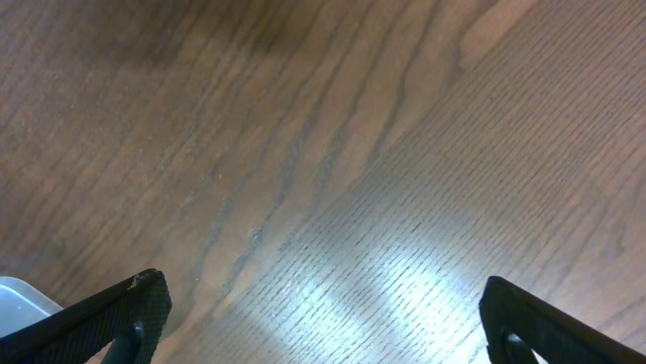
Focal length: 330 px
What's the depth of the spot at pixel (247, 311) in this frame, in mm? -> Approximately 218 millimeters.
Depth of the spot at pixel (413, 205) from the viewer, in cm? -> Approximately 21.1 centimeters.
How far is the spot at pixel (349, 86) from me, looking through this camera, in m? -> Approximately 0.192 meters.
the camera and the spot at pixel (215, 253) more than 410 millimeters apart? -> No.
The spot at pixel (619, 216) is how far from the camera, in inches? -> Approximately 8.9 inches.
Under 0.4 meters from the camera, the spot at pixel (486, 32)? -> Yes.
